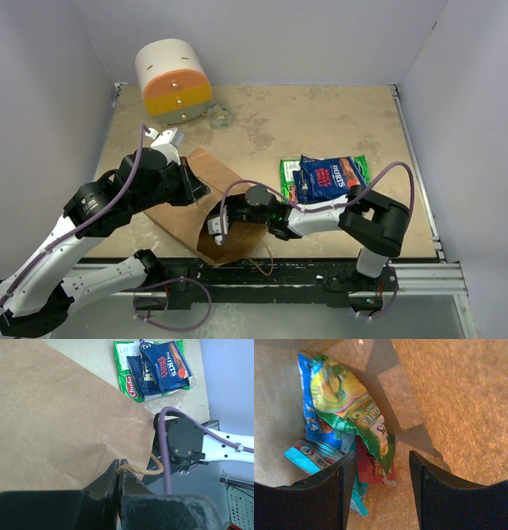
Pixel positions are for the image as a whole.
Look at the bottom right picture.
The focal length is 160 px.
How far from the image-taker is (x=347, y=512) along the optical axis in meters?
0.111

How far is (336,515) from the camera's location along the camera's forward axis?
3.38 inches

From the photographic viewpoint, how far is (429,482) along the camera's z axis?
8.4 cm

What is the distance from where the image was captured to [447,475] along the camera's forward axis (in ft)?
0.278

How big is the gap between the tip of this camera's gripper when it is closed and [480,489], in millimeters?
110

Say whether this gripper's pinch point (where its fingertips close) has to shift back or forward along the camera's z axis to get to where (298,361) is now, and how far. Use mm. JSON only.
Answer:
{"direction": "forward", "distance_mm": 73}

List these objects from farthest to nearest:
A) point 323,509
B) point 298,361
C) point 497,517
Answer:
point 298,361 > point 323,509 > point 497,517

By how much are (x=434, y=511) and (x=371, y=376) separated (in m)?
0.268

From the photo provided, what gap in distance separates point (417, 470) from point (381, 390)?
21.9cm

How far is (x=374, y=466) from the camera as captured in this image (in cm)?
22.6

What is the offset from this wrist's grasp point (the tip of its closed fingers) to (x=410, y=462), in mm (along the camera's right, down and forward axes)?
(25, 7, -12)

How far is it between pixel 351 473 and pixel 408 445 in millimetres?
224

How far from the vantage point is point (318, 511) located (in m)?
0.065

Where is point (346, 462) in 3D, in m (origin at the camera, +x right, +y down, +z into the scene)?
(-0.026, 0.018, 0.110)

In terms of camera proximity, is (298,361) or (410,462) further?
(298,361)

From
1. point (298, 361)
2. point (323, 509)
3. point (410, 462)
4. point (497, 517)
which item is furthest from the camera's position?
point (298, 361)

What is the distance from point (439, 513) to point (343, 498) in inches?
2.33

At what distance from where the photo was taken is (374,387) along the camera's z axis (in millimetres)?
298

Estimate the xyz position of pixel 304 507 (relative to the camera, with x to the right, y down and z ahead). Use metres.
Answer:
(-0.029, 0.026, 0.056)

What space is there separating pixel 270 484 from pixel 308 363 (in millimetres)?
164

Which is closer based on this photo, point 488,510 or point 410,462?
point 488,510

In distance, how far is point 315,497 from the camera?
0.060 metres

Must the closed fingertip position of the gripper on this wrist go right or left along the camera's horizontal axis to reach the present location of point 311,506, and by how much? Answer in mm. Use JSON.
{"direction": "left", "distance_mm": 26}

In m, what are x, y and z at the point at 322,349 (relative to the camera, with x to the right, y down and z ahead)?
(-0.106, -0.150, 0.267)

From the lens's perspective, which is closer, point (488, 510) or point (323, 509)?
point (488, 510)

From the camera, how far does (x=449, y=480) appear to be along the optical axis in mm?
78

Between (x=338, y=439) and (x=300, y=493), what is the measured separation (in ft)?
0.533
